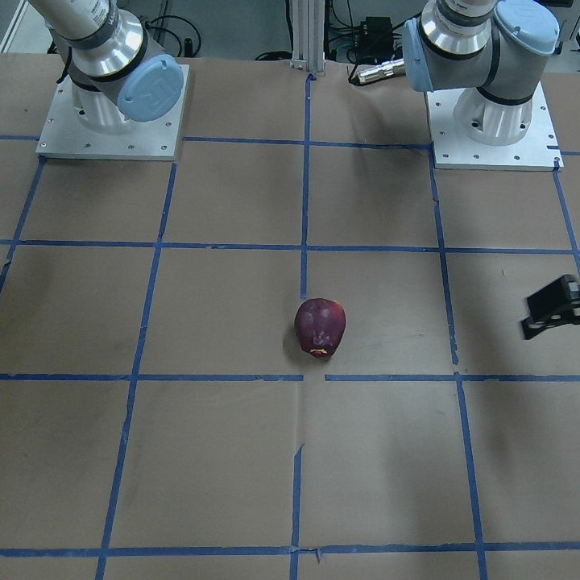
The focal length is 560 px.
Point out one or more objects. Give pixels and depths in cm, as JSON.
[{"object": "aluminium frame post", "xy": [307, 16], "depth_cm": 108.9}]
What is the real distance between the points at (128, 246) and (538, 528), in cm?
77.0
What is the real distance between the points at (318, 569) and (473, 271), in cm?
52.3
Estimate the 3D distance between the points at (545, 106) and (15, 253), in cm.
103.9
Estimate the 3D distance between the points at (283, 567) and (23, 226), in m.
0.708
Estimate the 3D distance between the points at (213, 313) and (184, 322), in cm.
4.6
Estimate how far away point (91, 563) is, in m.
0.714
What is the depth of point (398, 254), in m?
0.980
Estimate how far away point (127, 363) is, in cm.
85.2
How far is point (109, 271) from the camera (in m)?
0.933
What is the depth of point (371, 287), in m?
0.941
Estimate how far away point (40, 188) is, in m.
1.009
